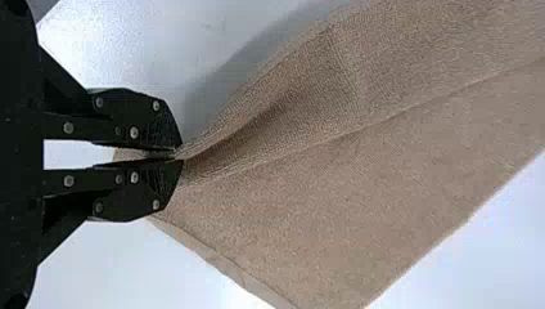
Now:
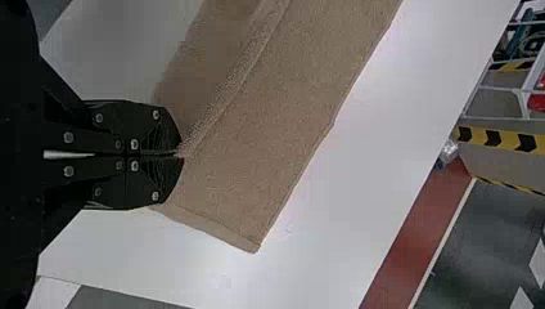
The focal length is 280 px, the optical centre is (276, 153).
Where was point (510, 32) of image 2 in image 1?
out of view
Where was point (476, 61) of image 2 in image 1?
out of view
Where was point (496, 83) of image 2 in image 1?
out of view
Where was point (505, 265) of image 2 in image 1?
out of view
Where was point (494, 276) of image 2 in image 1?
out of view
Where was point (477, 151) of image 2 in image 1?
out of view
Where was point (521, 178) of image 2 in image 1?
out of view
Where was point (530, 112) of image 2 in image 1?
out of view
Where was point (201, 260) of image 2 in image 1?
out of view
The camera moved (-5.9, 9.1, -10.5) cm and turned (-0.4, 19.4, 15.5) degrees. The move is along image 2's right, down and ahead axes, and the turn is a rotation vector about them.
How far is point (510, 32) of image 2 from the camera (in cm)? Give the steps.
Same point in image 1: out of view, so can't triangulate
Depth by eye: about 233.5 cm
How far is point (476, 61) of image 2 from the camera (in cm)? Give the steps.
Same point in image 1: out of view, so can't triangulate
Depth by eye: about 59.9 cm
